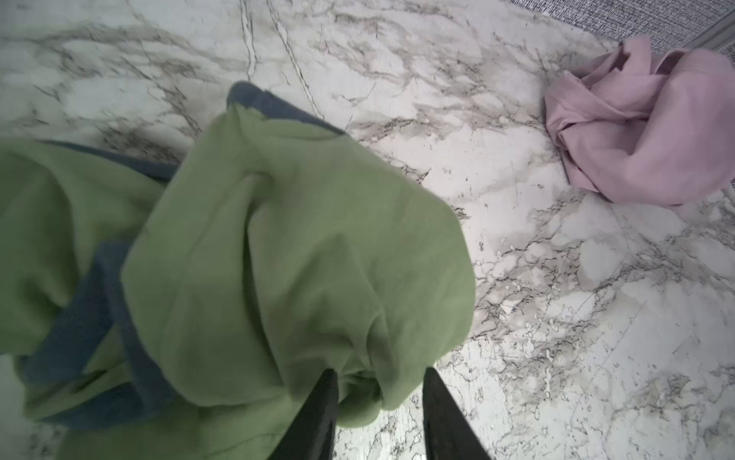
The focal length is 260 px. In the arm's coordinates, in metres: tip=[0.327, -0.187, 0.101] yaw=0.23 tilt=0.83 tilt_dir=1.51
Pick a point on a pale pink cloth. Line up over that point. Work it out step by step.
Pale pink cloth: pixel (641, 110)
Spot straight below the gripper: (370, 381)
Gap right in the image ≈ 0.323 m
Gap up in the image ≈ 0.233 m
Image right, in the arm's axes = (cos(yaw), sin(yaw)) = (cos(0.23), sin(0.23)) = (0.974, 0.228)
Image up, in the arm's axes = (-sin(yaw), cos(yaw)) = (-0.228, 0.974)
Move = gap right × image right + gap up × image up = 0.323 × (0.974, 0.228) + 0.233 × (-0.228, 0.974) = (0.261, 0.301) m
Target = tip + move = (0.327, -0.187) + (0.261, 0.301) = (0.588, 0.114) m
Distance to move = √(0.261² + 0.301²) = 0.398 m
Already lined up (within 0.02 m)? 0.398 ≥ 0.02, so no
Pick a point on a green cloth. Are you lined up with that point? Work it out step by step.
Green cloth: pixel (238, 280)
Spot straight below the gripper: (370, 381)
Gap right in the image ≈ -0.051 m
Gap up in the image ≈ 0.035 m
Image right, in the arm's axes = (cos(yaw), sin(yaw)) = (cos(0.23), sin(0.23)) = (0.974, 0.228)
Image up, in the arm's axes = (-sin(yaw), cos(yaw)) = (-0.228, 0.974)
Move = gap right × image right + gap up × image up = -0.051 × (0.974, 0.228) + 0.035 × (-0.228, 0.974) = (-0.058, 0.022) m
Target = tip + move = (0.327, -0.187) + (-0.058, 0.022) = (0.269, -0.165) m
Distance to move = √((-0.058)² + 0.022²) = 0.062 m
Lined up (within 0.02 m)? 0.062 ≥ 0.02, so no
